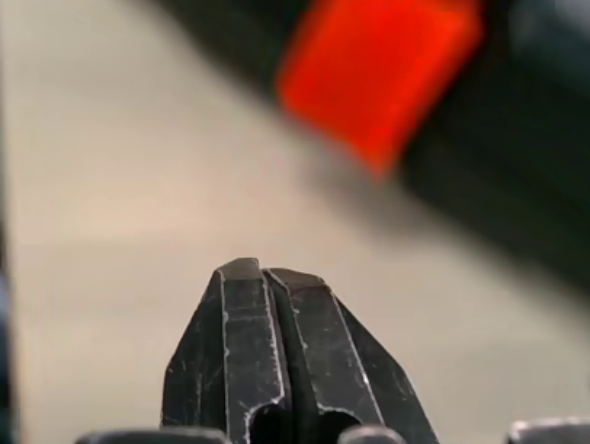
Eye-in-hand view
measured depth of the spot at pixel (272, 176) ... 15.7 cm.
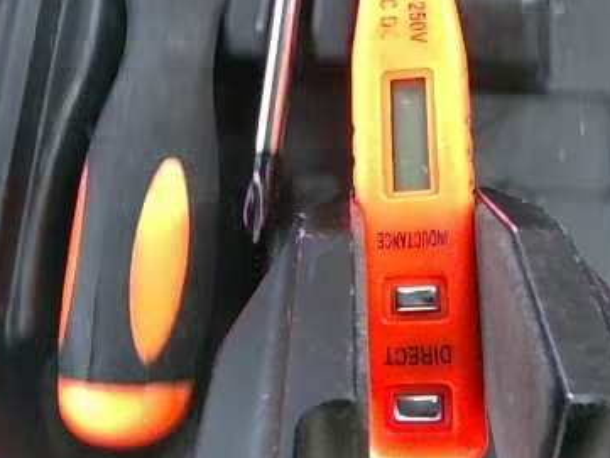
measured depth of the spot at pixel (499, 291) ... 7.8 cm.
